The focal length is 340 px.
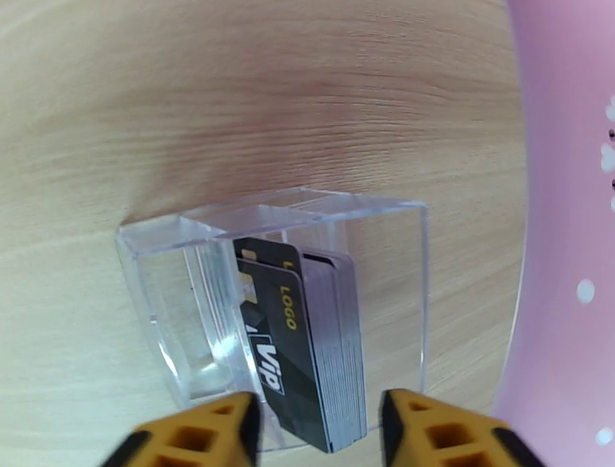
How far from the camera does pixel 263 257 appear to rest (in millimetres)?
116

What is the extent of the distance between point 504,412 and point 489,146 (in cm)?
35.4

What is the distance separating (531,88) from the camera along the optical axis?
246 millimetres

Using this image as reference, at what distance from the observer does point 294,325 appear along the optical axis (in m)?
0.111

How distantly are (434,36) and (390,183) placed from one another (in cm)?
10.0

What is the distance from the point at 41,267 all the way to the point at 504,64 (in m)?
0.318

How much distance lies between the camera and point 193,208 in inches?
5.76

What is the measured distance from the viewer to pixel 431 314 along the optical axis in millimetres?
208

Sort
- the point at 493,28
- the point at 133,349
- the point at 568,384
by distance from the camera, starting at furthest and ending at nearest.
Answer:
the point at 568,384, the point at 493,28, the point at 133,349

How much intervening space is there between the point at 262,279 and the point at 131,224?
0.070 m

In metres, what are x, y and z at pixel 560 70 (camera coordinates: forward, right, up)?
(0.209, 0.233, 0.155)

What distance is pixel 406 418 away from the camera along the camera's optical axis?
70 millimetres

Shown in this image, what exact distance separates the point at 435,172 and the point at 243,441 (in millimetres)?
171

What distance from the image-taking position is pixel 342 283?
109mm

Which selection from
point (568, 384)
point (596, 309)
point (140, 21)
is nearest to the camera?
point (140, 21)

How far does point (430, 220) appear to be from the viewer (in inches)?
7.51

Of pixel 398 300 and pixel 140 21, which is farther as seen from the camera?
pixel 398 300

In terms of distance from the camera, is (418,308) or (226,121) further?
(418,308)

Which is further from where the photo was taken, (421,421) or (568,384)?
(568,384)

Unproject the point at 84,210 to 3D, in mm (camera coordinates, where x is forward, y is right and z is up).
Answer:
(128, -103, 11)

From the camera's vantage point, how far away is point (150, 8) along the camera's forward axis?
116 millimetres

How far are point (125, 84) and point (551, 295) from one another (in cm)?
38.7

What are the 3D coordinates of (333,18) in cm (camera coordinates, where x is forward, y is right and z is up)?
(14.6, 1.2, 11.1)
